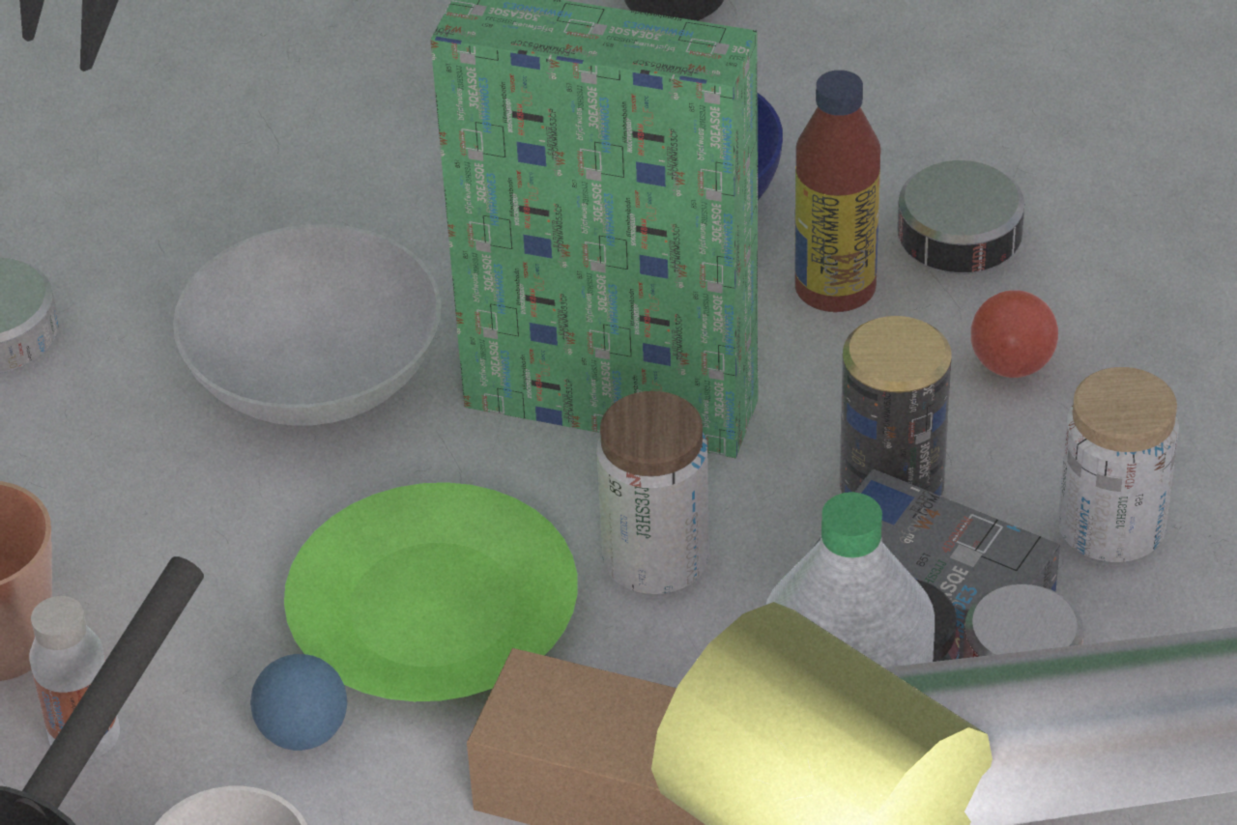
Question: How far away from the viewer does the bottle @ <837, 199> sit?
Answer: Estimated at 2.11 metres.

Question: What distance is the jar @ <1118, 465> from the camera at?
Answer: I'd say 1.94 metres.

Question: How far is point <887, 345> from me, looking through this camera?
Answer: Point <887, 345> sits about 1.98 metres away.

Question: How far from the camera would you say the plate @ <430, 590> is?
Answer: Close to 2.01 metres.

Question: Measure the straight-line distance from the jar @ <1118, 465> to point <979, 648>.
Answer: My estimate is 0.19 metres.

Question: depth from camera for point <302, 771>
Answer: About 1.91 metres.

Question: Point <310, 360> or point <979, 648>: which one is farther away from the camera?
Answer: Point <310, 360> is further away.

